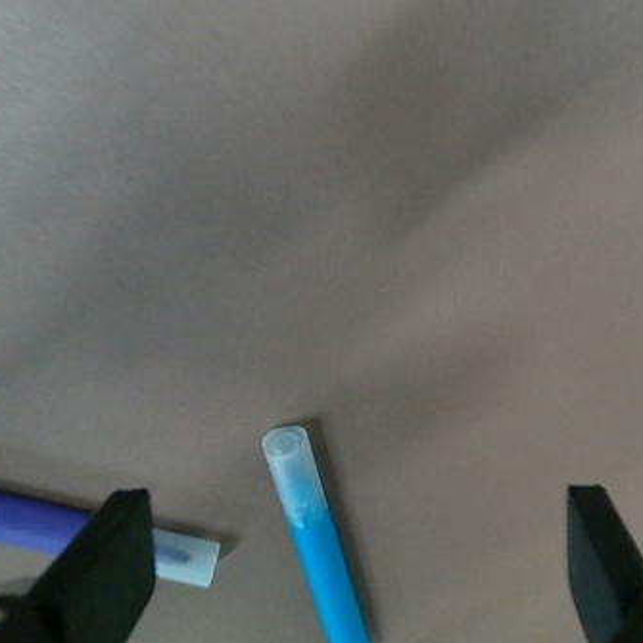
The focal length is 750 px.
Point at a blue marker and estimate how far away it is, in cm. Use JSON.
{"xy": [321, 567], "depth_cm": 27.2}
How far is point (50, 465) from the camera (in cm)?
26.0
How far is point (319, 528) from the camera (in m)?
0.266
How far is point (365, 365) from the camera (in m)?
0.243
